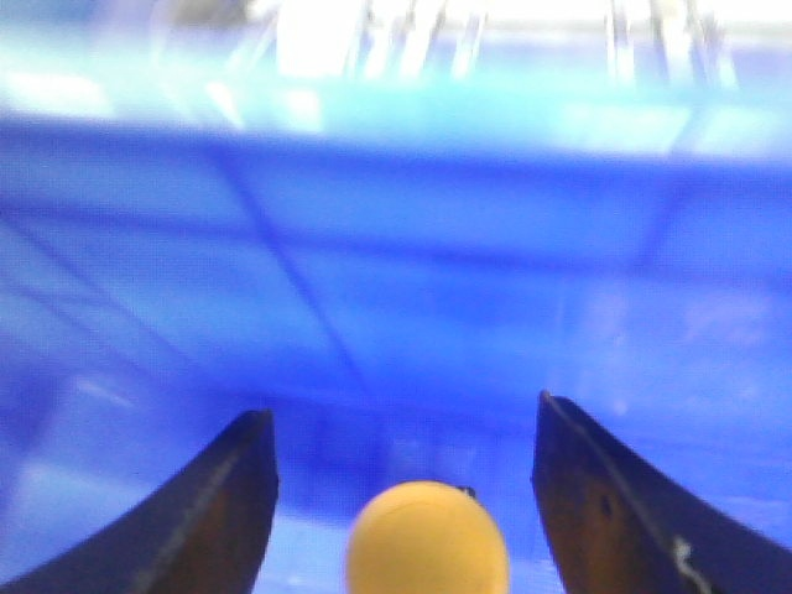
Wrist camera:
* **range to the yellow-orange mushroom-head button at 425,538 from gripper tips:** 4 cm
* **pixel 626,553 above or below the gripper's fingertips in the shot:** below
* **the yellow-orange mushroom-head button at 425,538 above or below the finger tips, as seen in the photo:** below
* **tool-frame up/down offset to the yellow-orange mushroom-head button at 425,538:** down by 3 cm
